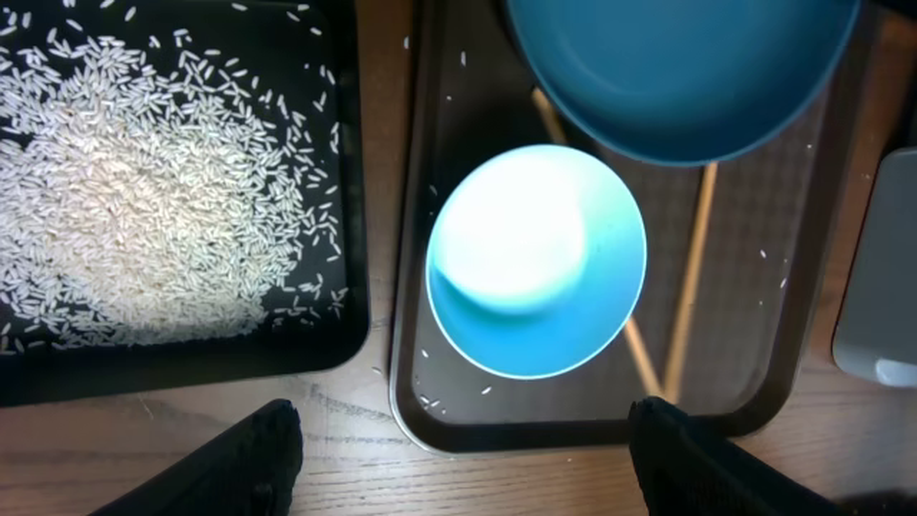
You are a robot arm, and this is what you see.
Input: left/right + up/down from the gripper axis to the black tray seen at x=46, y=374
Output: left by 19.5cm, down by 7.2cm
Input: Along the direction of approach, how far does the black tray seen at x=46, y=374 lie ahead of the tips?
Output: ~9.9cm
